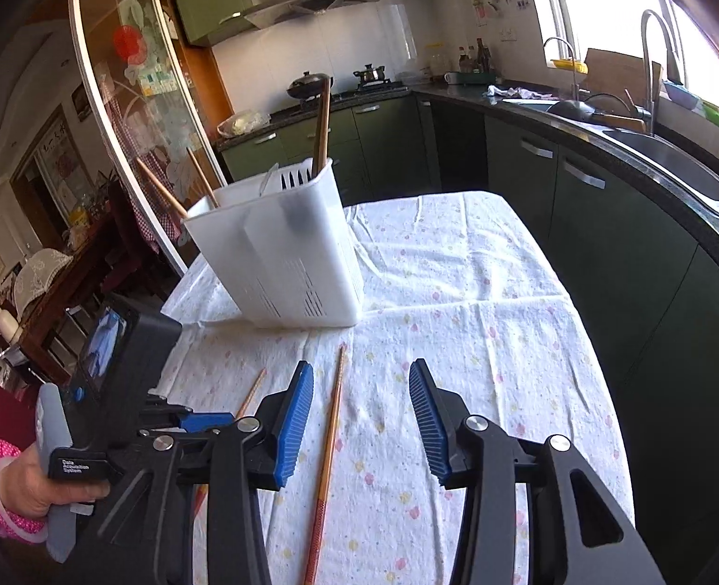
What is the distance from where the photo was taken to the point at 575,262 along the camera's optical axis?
0.56 metres

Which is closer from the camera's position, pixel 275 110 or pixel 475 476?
pixel 475 476

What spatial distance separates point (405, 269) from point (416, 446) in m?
0.21

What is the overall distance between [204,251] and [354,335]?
17.0 cm

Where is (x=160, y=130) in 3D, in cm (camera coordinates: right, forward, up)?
(-97.4, 100.6, 80.5)

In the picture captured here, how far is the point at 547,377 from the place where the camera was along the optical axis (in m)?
0.20

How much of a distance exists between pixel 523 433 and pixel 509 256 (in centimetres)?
21.7

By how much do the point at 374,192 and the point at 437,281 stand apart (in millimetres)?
1726

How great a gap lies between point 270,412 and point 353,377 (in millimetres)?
175

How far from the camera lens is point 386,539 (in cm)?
14.6

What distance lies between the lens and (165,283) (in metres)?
1.94

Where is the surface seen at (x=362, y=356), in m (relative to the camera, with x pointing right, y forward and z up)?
(0.002, 0.269, -0.060)

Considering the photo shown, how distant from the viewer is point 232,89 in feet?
5.56

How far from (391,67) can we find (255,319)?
228.7cm

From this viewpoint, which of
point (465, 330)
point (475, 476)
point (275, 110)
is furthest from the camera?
point (275, 110)

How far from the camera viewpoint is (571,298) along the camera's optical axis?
0.60 m

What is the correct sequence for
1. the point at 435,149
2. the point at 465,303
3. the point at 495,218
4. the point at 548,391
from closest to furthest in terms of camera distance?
the point at 548,391 → the point at 465,303 → the point at 495,218 → the point at 435,149

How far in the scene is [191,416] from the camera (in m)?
0.20

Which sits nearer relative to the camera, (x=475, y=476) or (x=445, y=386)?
(x=475, y=476)

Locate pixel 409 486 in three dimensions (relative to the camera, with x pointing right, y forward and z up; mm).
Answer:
(36, 173, -139)

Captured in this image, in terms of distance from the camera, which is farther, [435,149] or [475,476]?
[435,149]

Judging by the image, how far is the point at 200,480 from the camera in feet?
0.19

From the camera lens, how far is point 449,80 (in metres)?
1.45
